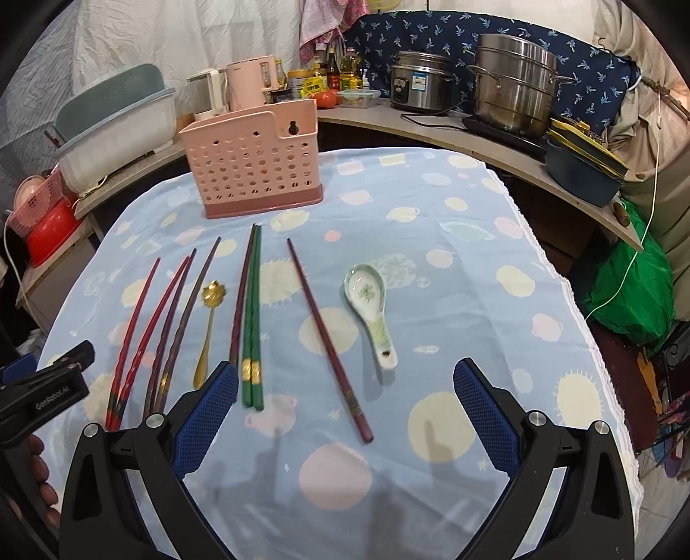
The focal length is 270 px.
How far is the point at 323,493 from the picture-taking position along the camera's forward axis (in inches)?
5.34

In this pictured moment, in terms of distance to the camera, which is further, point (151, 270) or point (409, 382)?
point (151, 270)

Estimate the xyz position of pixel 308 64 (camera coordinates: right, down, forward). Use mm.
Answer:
(-192, -1144, 988)

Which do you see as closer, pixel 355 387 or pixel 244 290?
pixel 355 387

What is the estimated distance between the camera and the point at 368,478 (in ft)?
0.466

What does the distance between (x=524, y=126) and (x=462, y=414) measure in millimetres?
822

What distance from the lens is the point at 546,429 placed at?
2.20 inches

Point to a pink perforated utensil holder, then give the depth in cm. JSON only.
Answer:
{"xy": [255, 164], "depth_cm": 30.8}

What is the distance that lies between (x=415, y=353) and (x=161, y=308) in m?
0.267

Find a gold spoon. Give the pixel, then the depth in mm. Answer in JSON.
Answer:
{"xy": [213, 295], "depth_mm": 251}

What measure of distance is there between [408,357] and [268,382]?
0.112m

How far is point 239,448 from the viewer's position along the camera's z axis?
0.158 metres

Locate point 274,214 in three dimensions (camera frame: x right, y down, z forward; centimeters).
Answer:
(-10.1, -10.4, 35.3)

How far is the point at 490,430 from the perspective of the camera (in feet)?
0.238

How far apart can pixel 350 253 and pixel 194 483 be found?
0.874 ft

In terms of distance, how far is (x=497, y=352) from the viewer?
7.70 inches

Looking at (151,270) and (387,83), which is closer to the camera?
(151,270)

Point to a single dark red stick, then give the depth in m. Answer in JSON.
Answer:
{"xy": [328, 340], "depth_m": 0.217}

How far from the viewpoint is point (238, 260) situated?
0.296 metres

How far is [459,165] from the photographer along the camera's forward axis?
42.6cm

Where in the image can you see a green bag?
(634, 284)

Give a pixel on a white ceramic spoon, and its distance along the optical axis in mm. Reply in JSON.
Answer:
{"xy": [371, 310], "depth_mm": 236}
